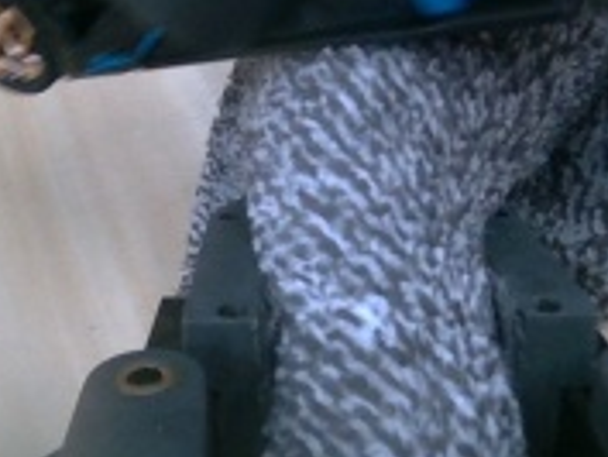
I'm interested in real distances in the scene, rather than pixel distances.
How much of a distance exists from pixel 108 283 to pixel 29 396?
0.030 metres

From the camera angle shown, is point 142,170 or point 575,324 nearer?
point 575,324

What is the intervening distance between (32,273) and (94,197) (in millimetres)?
23

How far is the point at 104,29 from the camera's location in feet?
0.316

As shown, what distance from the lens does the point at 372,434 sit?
0.226 feet

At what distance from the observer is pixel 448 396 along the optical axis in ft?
0.231

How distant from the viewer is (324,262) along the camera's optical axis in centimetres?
7.6

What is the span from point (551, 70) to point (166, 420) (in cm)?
5.5

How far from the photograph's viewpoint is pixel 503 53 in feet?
0.262

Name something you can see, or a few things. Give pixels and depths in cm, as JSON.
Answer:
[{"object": "grey cloth", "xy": [595, 146], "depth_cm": 10.9}]

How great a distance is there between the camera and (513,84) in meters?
0.082

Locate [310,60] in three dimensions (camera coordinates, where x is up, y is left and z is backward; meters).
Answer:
(0.018, -0.001, -0.080)

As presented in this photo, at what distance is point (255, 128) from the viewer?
8.7cm

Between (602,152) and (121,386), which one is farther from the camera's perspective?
(602,152)

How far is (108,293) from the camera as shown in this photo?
17.0cm

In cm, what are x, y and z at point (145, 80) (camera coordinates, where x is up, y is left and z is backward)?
(4.0, 4.2, -19.9)
